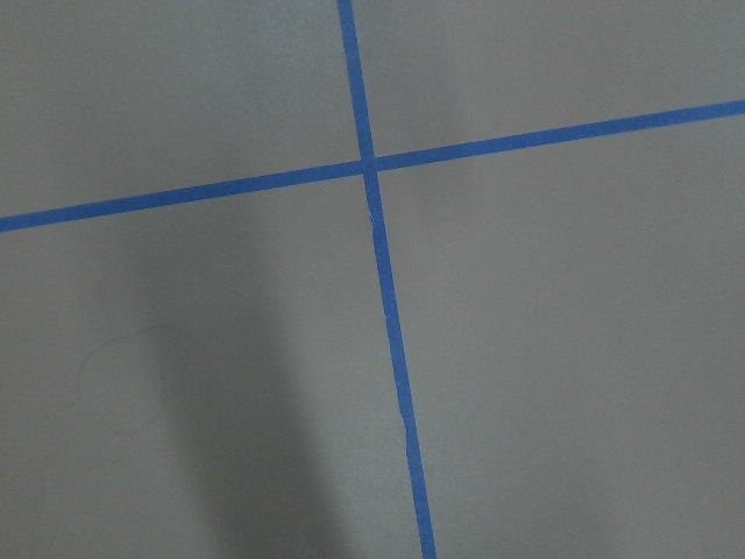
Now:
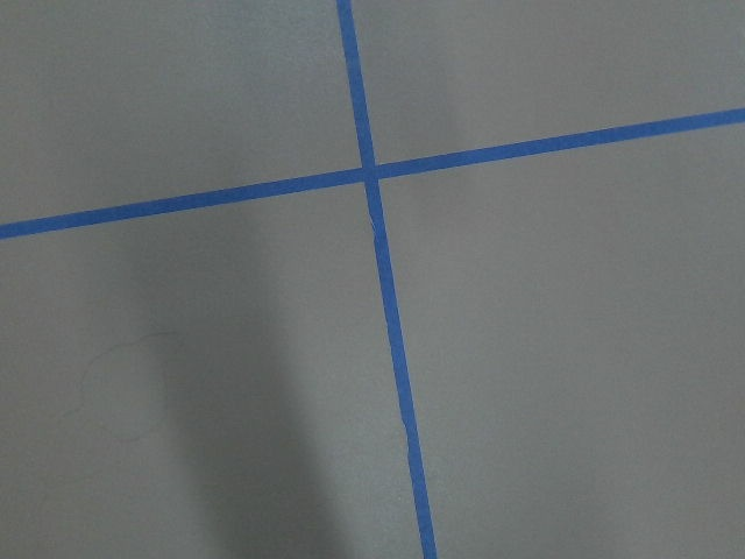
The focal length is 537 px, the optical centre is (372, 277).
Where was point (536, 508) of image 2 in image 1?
[534, 501]
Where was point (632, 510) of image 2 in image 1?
[631, 504]
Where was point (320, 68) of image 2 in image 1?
[319, 59]
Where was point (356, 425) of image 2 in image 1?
[355, 418]
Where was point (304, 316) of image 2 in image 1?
[302, 309]
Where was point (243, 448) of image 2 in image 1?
[242, 440]
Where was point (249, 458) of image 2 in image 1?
[248, 450]
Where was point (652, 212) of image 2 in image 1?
[654, 205]
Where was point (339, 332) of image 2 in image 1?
[337, 325]
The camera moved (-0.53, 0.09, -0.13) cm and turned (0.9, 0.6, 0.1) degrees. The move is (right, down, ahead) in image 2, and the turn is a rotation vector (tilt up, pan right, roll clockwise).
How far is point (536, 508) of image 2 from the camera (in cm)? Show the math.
In image 1: (534, 501)
Lens distortion: small
Without the rotation = (534, 501) rotated by (-0.9, -0.6, -0.1) degrees = (529, 510)
Disparity in x = 529 - 536 = -7 px, too small to triangulate
Depth ~ 39.6 cm
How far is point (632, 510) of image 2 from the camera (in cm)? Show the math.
In image 1: (631, 504)
Lens distortion: small
Without the rotation = (631, 504) rotated by (-0.9, -0.6, -0.1) degrees = (626, 512)
Disparity in x = 626 - 632 = -6 px, too small to triangulate
Depth ~ 39.7 cm
